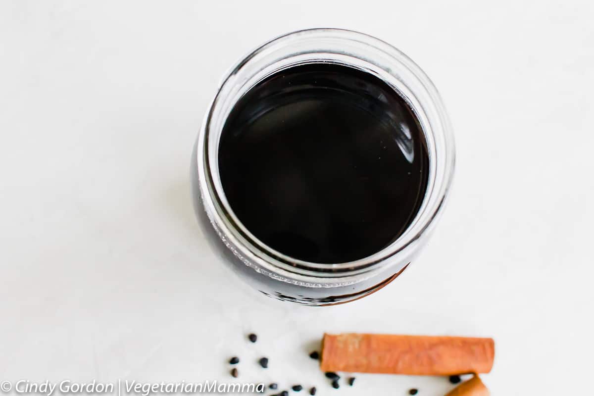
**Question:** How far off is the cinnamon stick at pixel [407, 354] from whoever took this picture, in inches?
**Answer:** Approximately 17.1 in.

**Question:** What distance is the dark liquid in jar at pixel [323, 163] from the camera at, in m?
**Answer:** Depth: 0.358 m.

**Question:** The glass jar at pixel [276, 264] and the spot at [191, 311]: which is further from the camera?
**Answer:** The spot at [191, 311] is farther.

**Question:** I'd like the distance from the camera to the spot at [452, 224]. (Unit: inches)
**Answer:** Estimated at 17.7 in.

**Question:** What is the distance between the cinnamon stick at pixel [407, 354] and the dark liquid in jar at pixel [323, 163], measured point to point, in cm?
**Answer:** It comes to 11.7 cm.

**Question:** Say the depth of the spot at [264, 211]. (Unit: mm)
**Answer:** Depth: 348 mm.

